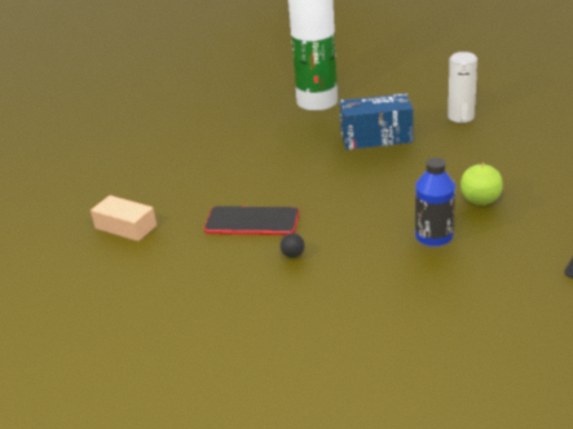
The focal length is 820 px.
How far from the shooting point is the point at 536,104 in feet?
5.505

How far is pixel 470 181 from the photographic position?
136.1 cm

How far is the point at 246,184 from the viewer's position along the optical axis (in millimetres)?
1508

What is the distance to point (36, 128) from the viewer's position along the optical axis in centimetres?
175.4

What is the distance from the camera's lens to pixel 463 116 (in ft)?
5.316

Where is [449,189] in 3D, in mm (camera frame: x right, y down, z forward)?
(252, -39, 1258)

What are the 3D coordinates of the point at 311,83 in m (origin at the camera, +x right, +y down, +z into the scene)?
(0.051, -0.270, 1.695)

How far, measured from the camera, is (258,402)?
1067 mm

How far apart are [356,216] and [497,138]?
14.61 inches

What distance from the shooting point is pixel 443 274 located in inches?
49.11

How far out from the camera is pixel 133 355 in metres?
1.159

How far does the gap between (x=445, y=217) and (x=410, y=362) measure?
27.6 cm

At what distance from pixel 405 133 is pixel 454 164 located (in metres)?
0.123

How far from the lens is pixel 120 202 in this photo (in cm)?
141.9

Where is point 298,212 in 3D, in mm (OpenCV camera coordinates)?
(20, -3, 1405)
